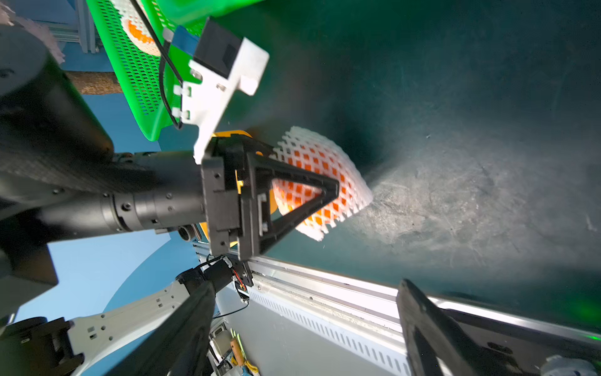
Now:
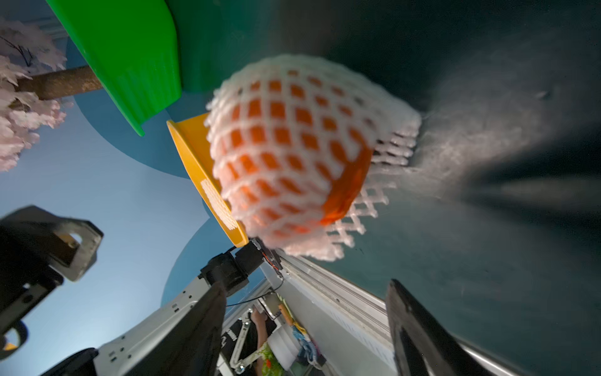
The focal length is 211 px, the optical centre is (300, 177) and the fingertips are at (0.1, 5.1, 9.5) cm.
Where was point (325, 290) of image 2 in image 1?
[299, 291]
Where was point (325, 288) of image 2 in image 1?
[298, 289]
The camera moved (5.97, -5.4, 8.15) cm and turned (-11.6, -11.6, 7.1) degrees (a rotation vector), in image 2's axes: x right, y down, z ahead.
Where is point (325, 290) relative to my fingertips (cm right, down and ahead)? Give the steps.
Match in image 1: (299, 291)
Lens distortion: small
With the camera's turn undone = (299, 291) rotated by (11.6, 11.6, -7.1) degrees = (351, 239)
Shift in y = 239 - 290 = -51 px
Pixels from centre = 239 - 177 = 62 px
Depth = (focal length * move down - pixels from centre * move ahead) / shift = (211 * (-5.4) - 62 * 8.15) / (-51) = (-1139.4 - 505.3) / (-51) = -1644.7 / (-51) = 32.2 cm
Right of the camera ~ 3.8 cm
Down from the camera ~ 16.2 cm
Offset = (right, down, depth) - fingertips = (3.8, 16.2, 32.2) - (0.1, 5.1, 9.5) = (3.7, 11.1, 22.7) cm
Between the fingers? no
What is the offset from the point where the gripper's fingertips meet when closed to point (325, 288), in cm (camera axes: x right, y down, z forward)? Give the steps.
Match in image 1: (298, 289)
Lens distortion: small
With the camera's turn undone = (298, 289) rotated by (11.6, 11.6, -7.1) degrees = (350, 238)
Shift in y = 238 - 288 = -50 px
Pixels from centre = 238 - 177 = 61 px
Depth = (focal length * move down - pixels from centre * move ahead) / shift = (211 * (-5.4) - 61 * 8.15) / (-50) = (-1139.4 - 497.15) / (-50) = -1636.55 / (-50) = 32.7 cm
Right of the camera ~ 3.9 cm
Down from the camera ~ 16.2 cm
Offset = (right, down, depth) - fingertips = (3.9, 16.2, 32.7) - (0.1, 5.1, 9.5) = (3.8, 11.1, 23.2) cm
Between the fingers? no
